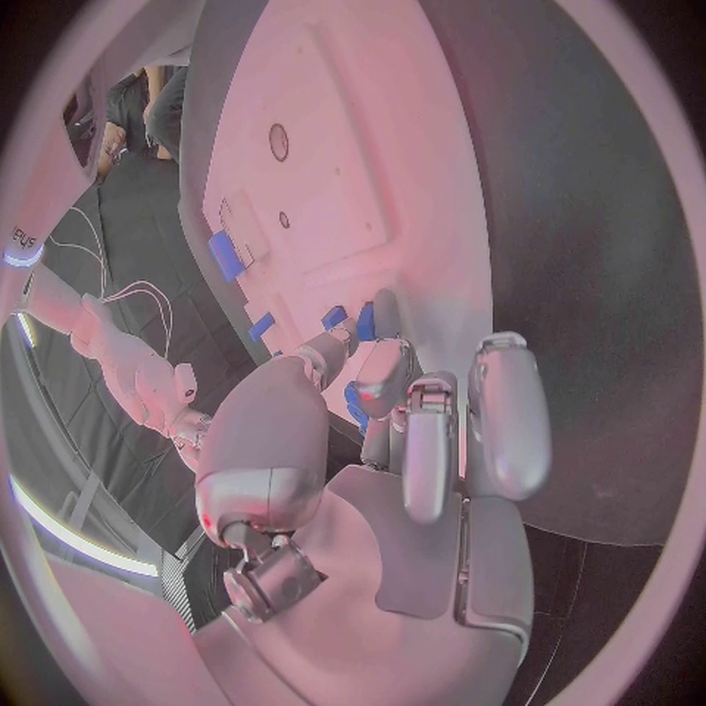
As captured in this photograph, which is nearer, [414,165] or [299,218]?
[414,165]

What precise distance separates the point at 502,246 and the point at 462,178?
0.116 feet

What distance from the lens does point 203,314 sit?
0.97 m

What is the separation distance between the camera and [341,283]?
0.505 ft

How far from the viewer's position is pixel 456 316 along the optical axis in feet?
0.38

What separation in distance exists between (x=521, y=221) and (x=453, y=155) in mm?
42

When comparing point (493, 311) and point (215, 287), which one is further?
point (215, 287)

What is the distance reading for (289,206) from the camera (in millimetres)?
138

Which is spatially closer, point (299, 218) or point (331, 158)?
point (331, 158)

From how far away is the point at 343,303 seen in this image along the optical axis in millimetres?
163

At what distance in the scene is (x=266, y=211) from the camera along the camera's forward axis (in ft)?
0.53

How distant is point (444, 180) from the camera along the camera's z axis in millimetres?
78

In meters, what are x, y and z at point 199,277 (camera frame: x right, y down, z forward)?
(-0.922, -0.363, 0.923)

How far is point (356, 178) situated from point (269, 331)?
26.1 cm

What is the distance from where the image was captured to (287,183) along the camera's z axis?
12.5cm

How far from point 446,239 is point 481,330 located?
49 millimetres

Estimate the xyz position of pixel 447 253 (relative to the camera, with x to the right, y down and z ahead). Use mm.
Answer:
(49, -44, 98)

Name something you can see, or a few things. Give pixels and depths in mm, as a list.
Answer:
- board (340,162): 95 mm
